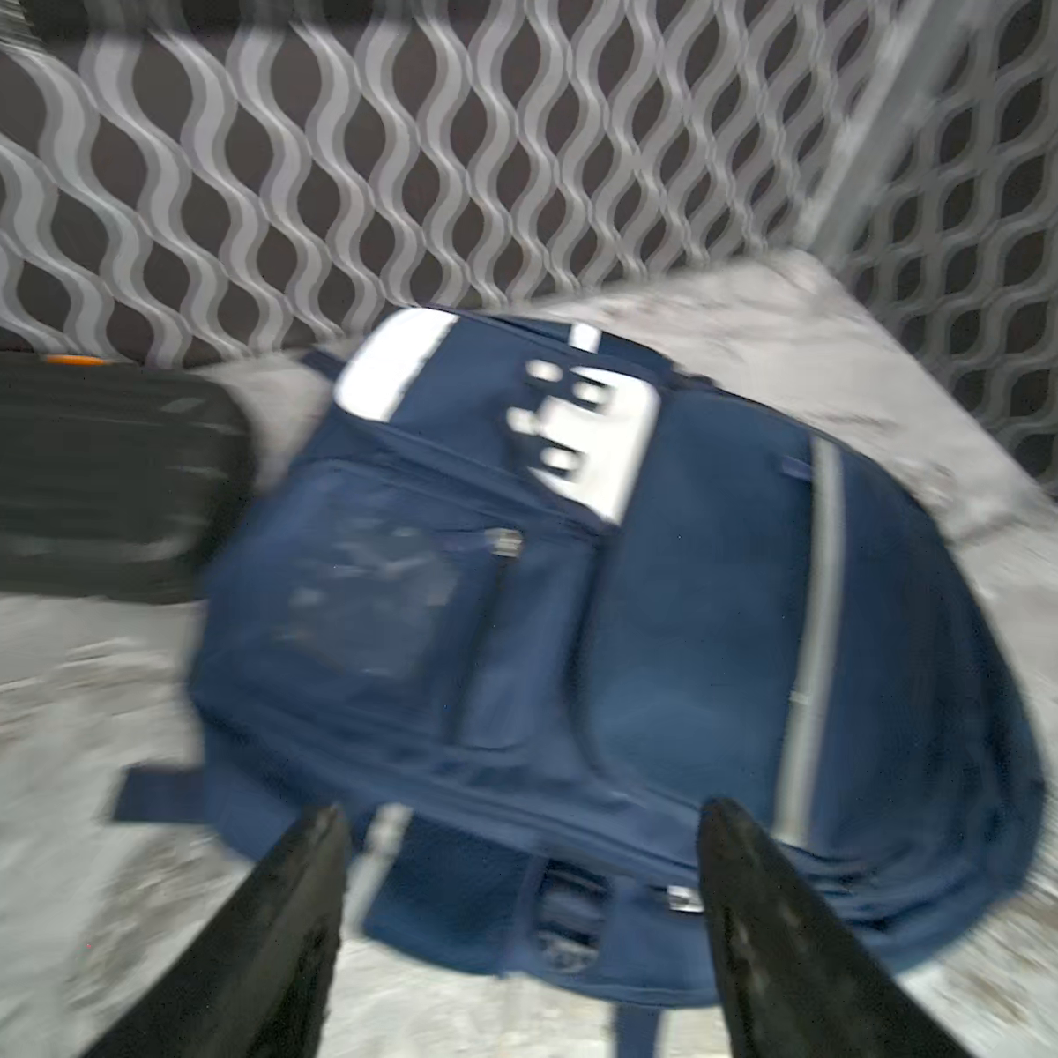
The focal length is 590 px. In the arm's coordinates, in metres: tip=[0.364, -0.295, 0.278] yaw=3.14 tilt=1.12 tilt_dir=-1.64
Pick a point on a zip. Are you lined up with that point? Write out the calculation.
Zip: at (503, 538)
Spot straight below the gripper: (474, 934)
Offset right in the picture ≈ 0.005 m
Offset up in the picture ≈ 0.166 m
Picture right, in the arm's axes = (cos(yaw), sin(yaw)) = (cos(3.14), sin(3.14)) = (-1.000, 0.002)
Picture up, in the arm's axes = (-sin(yaw), cos(yaw)) = (-0.002, -1.000)
Move = offset right × picture right + offset up × picture up = 0.005 × (-1.000, 0.002) + 0.166 × (-0.002, -1.000) = (-0.005, -0.166) m
New position = tip + move = (0.364, -0.295) + (-0.005, -0.166) = (0.359, -0.461) m
Length of the move = √((-0.005)² + (-0.166)²) = 0.166 m
Lined up (within 0.02 m)? 0.166 ≥ 0.02, so no
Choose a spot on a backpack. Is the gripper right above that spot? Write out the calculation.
Backpack: at (580, 600)
Spot straight below the gripper: (474, 934)
Offset right in the picture ≈ 0.046 m
Offset up in the picture ≈ 0.132 m
Picture right, in the arm's axes = (cos(yaw), sin(yaw)) = (cos(3.14), sin(3.14)) = (-1.000, 0.002)
Picture up, in the arm's axes = (-sin(yaw), cos(yaw)) = (-0.002, -1.000)
Move = offset right × picture right + offset up × picture up = 0.046 × (-1.000, 0.002) + 0.132 × (-0.002, -1.000) = (-0.046, -0.132) m
New position = tip + move = (0.364, -0.295) + (-0.046, -0.132) = (0.318, -0.427) m
Length of the move = √((-0.046)² + (-0.132)²) = 0.140 m
Lined up (within 0.02 m)? 0.140 ≥ 0.02, so no
